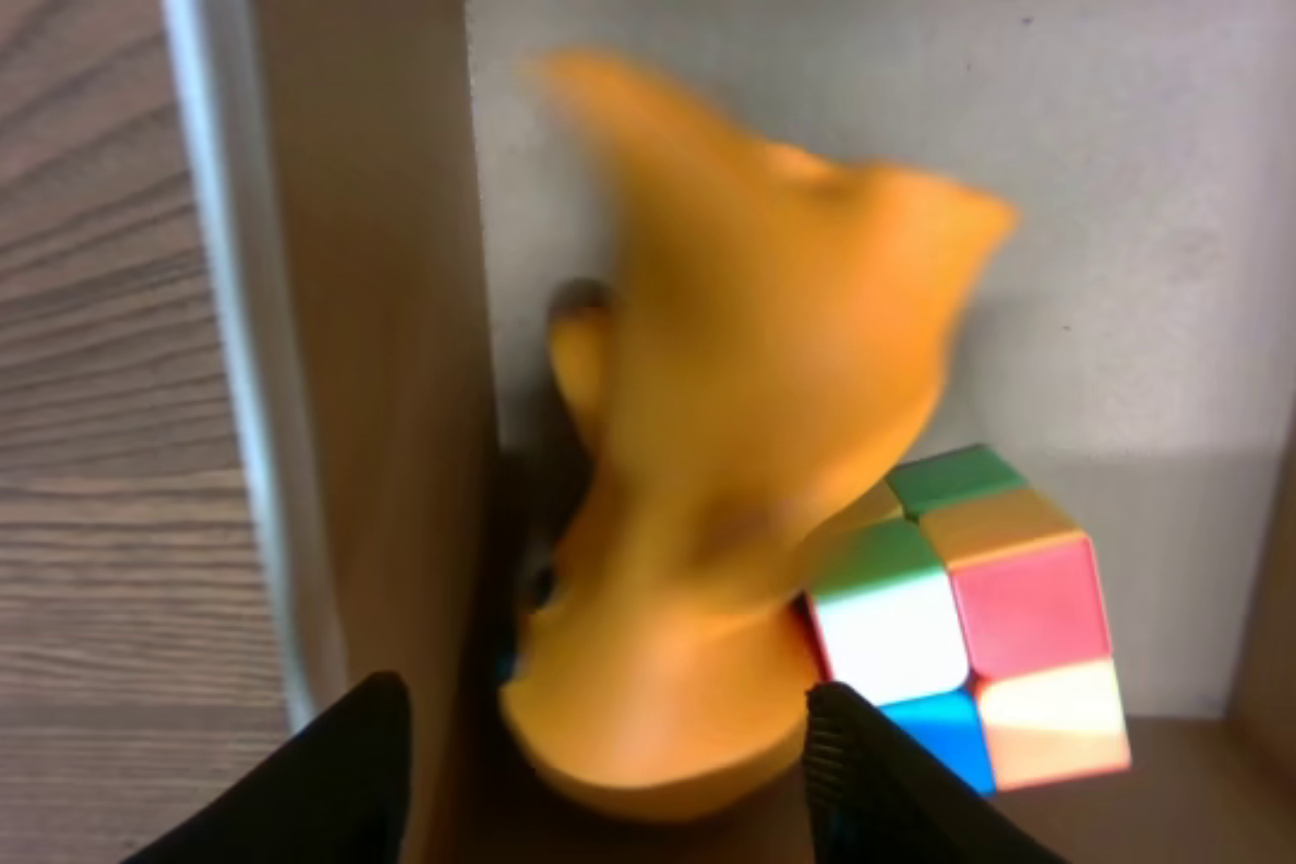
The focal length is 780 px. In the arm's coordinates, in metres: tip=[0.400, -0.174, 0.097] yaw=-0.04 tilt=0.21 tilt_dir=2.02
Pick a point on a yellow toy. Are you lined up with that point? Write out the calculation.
Yellow toy: pixel (752, 373)
Spot straight below the gripper: (632, 567)
Error right in the image ≈ 0.018 m
Error up in the image ≈ 0.036 m
Image right, in the arm's axes = (cos(yaw), sin(yaw)) = (cos(-0.04), sin(-0.04)) = (0.999, -0.040)
Image up, in the arm's axes = (-sin(yaw), cos(yaw)) = (0.040, 0.999)
Move = error right * image right + error up * image up = 0.018 * (0.999, -0.040) + 0.036 * (0.040, 0.999) = (0.019, 0.035) m
New position = tip + move = (0.400, -0.174) + (0.019, 0.035) = (0.419, -0.139) m
Length of the move = sqrt(0.019^2 + 0.035^2) = 0.040 m
Lined up (within 0.02 m)? 0.040 >= 0.02, so no
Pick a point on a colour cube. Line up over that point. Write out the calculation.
Colour cube: pixel (956, 598)
Spot straight below the gripper: (632, 567)
Error right in the image ≈ 0.057 m
Error up in the image ≈ -0.007 m
Image right, in the arm's axes = (cos(yaw), sin(yaw)) = (cos(-0.04), sin(-0.04)) = (0.999, -0.040)
Image up, in the arm's axes = (-sin(yaw), cos(yaw)) = (0.040, 0.999)
Move = error right * image right + error up * image up = 0.057 * (0.999, -0.040) + (-0.007) * (0.040, 0.999) = (0.057, -0.009) m
New position = tip + move = (0.400, -0.174) + (0.057, -0.009) = (0.457, -0.183) m
Length of the move = sqrt(0.057^2 + (-0.009)^2) = 0.058 m
Lined up before the move (within 0.02 m)? 0.058 >= 0.02, so no
